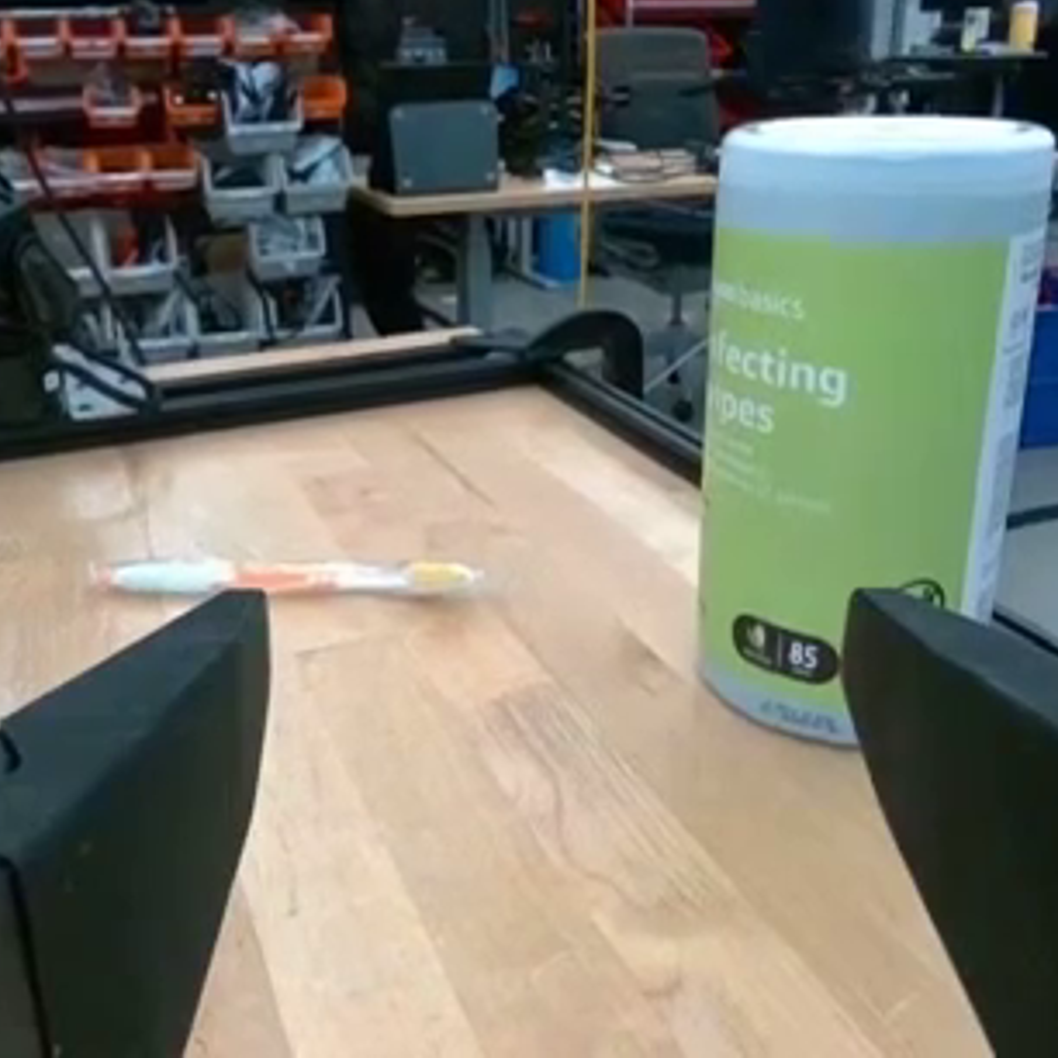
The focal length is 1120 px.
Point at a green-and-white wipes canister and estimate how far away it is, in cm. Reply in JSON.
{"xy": [883, 209], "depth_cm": 33.6}
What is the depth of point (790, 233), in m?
0.35
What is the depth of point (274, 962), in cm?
32.0
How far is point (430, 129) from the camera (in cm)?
235.3
